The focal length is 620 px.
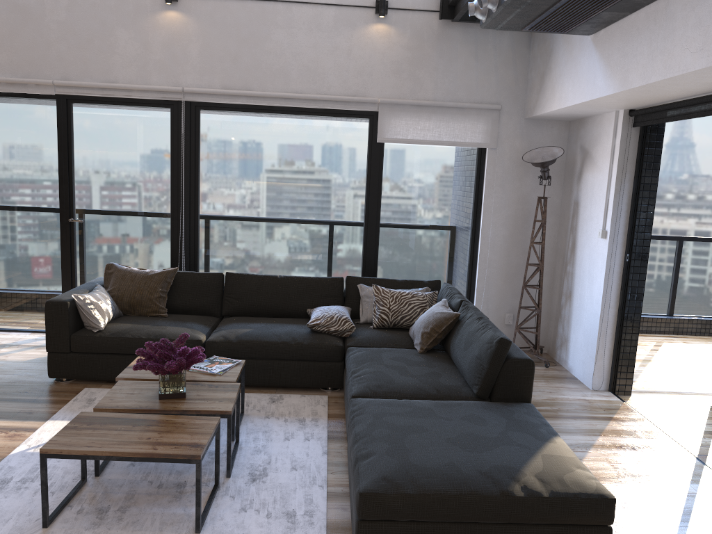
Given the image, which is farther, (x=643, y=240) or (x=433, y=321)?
(x=643, y=240)

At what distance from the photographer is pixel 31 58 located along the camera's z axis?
502 cm

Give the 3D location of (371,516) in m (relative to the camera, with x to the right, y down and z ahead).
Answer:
(0.06, 0.90, 2.31)

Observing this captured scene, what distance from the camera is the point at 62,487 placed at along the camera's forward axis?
2.88 meters

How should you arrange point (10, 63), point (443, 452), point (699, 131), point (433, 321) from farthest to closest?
point (699, 131) → point (10, 63) → point (433, 321) → point (443, 452)

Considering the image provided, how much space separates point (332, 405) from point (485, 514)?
187 centimetres

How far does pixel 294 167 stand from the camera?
5.33 m

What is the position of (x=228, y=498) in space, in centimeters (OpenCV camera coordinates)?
(-59, 103, 285)

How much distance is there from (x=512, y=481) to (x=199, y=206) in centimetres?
382

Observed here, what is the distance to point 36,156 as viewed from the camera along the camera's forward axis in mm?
5211

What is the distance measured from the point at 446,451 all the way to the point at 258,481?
0.99 metres

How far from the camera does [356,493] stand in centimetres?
236

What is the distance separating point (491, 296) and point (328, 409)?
2.15m

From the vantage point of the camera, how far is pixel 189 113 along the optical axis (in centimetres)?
517

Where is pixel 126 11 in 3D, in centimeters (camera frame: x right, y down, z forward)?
(-186, -215, 499)

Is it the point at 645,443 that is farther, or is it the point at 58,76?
the point at 58,76

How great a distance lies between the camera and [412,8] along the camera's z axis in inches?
200

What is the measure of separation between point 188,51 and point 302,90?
3.22ft

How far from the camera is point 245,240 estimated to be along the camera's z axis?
5.42 metres

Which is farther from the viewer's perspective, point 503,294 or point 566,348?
point 503,294

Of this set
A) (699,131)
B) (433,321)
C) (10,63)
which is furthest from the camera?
(699,131)

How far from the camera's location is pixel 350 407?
3.19 meters

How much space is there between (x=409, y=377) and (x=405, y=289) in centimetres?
141
